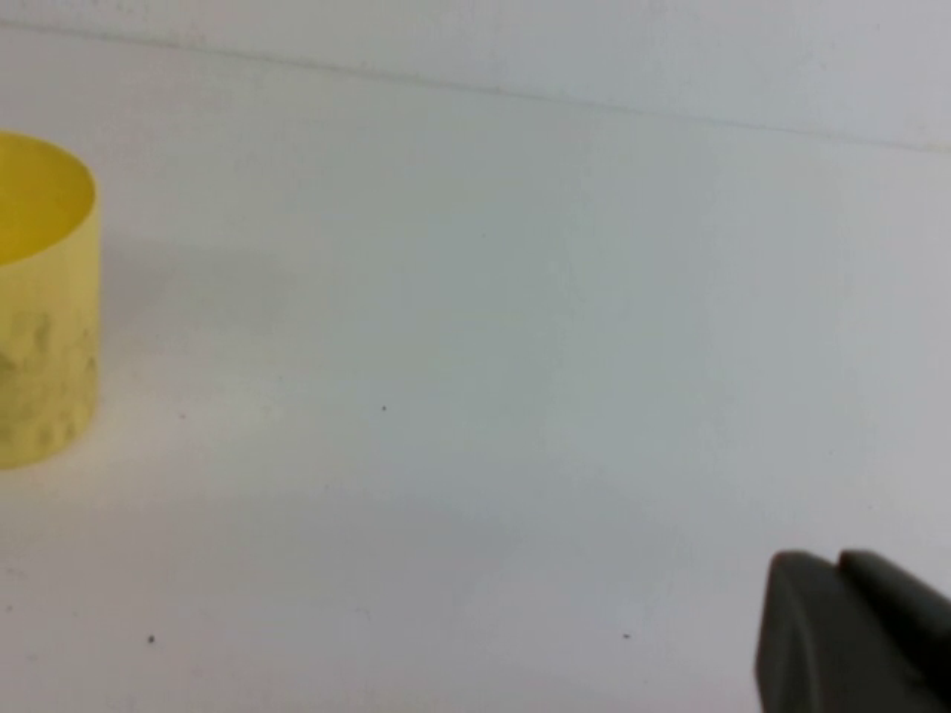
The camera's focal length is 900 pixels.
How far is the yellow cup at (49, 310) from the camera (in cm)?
28.0
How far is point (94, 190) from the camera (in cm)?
26.5
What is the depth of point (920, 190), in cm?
53.3
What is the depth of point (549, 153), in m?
0.502
